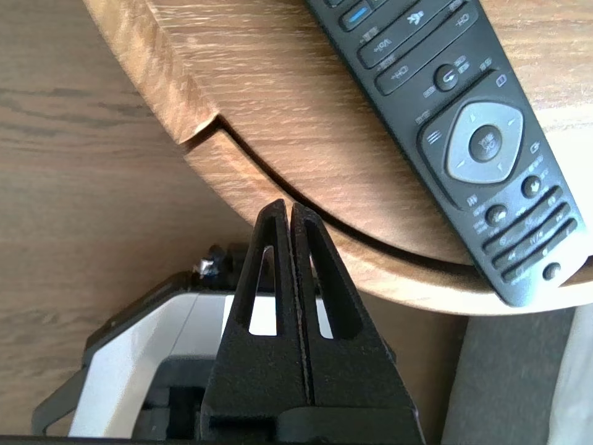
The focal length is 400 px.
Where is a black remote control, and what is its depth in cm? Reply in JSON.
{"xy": [418, 48], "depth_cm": 13.6}
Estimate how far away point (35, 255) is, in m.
0.78
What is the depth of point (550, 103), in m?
0.17
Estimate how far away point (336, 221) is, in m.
0.18
